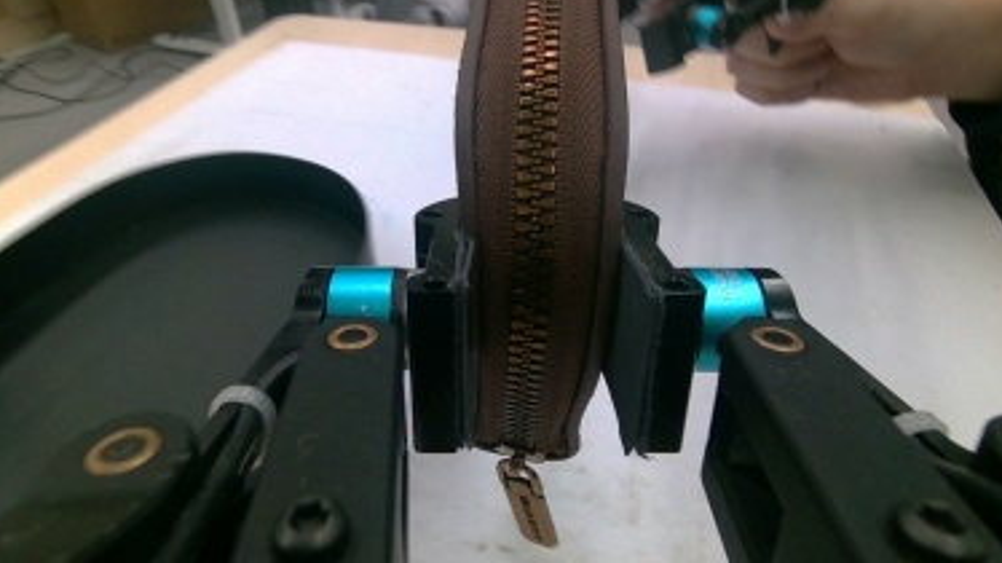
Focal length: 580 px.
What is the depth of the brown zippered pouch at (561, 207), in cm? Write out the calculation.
True size ≈ 2.4 cm
Edges: (462, 207), (622, 207)
Apparent size = 622 - 462 = 160 px
Depth = focal length * true size / apparent size = 580 * 2.4 / 160 = 8.7 cm
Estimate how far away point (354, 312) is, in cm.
8.7
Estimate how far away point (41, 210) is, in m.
0.323
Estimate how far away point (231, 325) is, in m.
0.251
